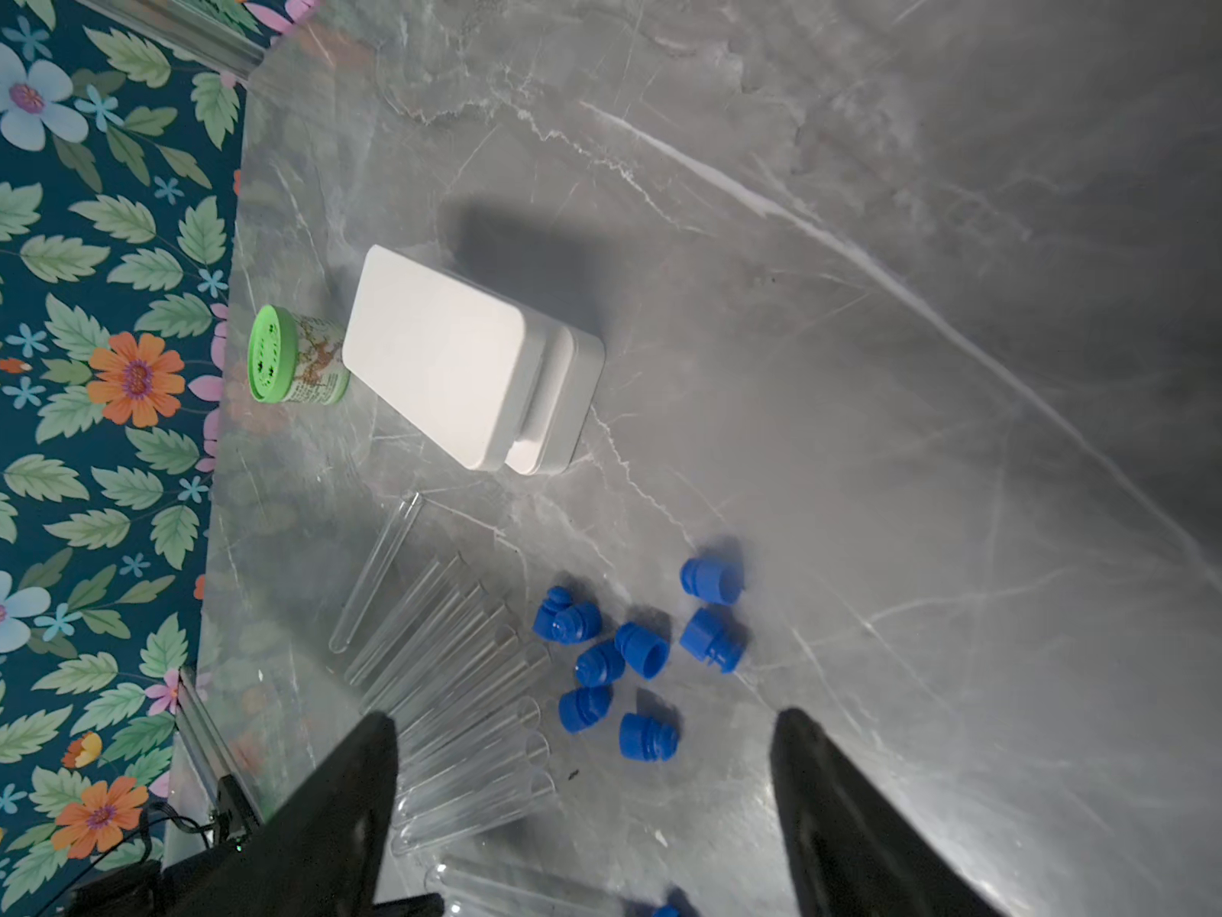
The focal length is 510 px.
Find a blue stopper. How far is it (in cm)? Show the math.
Pixel: (640, 644)
Endpoints: (618, 629), (663, 666)
Size in the image = sqrt((663 - 618)^2 + (666 - 629)^2) = 58 px
Real size ≈ 2.2 cm
Depth = focal length * real size / size in the image = 510 * 2.2 / 58 = 19.3 cm
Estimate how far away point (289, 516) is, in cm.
47.3
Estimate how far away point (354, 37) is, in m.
0.43
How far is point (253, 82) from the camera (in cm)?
60.5
